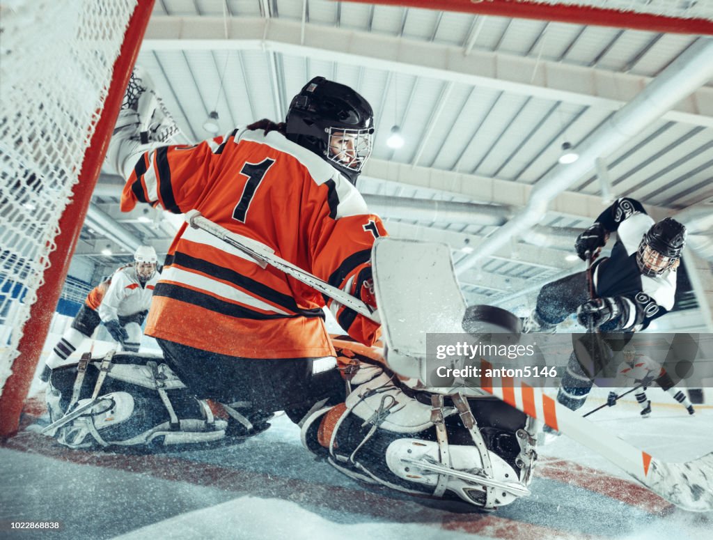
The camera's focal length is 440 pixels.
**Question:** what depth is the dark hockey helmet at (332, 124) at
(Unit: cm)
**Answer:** 118.3 cm

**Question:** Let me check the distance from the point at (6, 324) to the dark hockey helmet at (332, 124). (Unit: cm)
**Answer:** 84.1 cm

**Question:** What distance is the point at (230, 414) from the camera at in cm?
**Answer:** 103.5 cm

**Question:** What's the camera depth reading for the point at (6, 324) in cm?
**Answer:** 79.1 cm

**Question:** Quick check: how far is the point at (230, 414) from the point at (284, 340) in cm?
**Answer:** 23.0 cm

